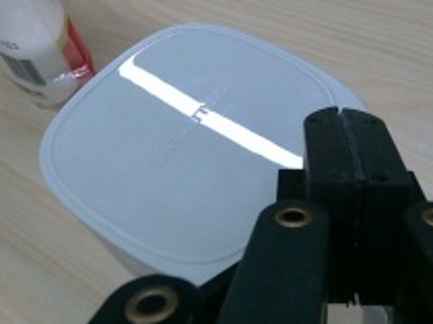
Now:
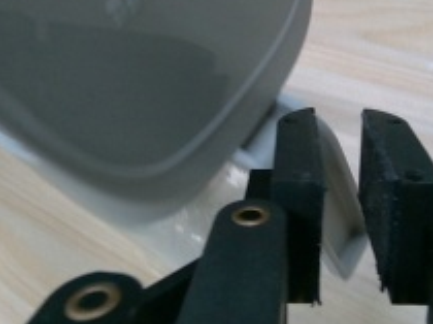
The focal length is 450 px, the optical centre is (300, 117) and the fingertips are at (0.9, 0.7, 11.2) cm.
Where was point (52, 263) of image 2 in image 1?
[42, 304]
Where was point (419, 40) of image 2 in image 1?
[411, 119]
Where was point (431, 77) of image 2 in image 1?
[420, 157]
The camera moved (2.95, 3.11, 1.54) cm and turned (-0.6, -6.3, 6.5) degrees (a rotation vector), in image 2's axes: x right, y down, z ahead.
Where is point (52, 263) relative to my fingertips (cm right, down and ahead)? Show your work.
Match in image 1: (42, 304)
Lens distortion: small
Without the rotation = (42, 304) rotated by (0.6, 6.3, -6.5) degrees = (126, 313)
Disparity in x = 126 - 52 = 74 px
Pixels from centre = 126 - 300 = -174 px
Depth = (focal length * move right - pixels from centre * move ahead) / disparity = (450 * 2.95 - (-174) * 1.54) / 74 = (1327.5 - (-267.96)) / 74 = 1595.46 / 74 = 21.6 cm
Right of the camera = (x - centre x) * depth / focal length = (52 - 300) * 21.6 / 450 = -11.9 cm
Down from the camera = (y - centre y) * depth / focal length = (263 - 117) * 21.6 / 450 = 7.0 cm
Offset = (right, down, depth) - fingertips = (-11.9, 7.0, 21.6) - (0.9, 0.7, 11.2) = (-12.8, 6.3, 10.4) cm
Between the fingers? no
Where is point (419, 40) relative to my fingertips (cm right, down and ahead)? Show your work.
Match in image 1: (411, 119)
Lens distortion: small
Without the rotation = (411, 119) rotated by (0.6, 6.3, -6.5) degrees = (464, 98)
Disparity in y = 98 - 40 = 58 px
Pixels from centre = 98 - 117 = -19 px
Depth = (focal length * move down - pixels from centre * move ahead) / disparity = (450 * 3.11 - (-19) * 1.54) / 58 = (1399.5 - (-29.26)) / 58 = 1428.76 / 58 = 24.6 cm
Right of the camera = (x - centre x) * depth / focal length = (419 - 300) * 24.6 / 450 = 6.5 cm
Down from the camera = (y - centre y) * depth / focal length = (40 - 117) * 24.6 / 450 = -4.2 cm
Offset = (right, down, depth) - fingertips = (6.5, -4.2, 24.6) - (0.9, 0.7, 11.2) = (5.6, -4.9, 13.4) cm
Between the fingers? no
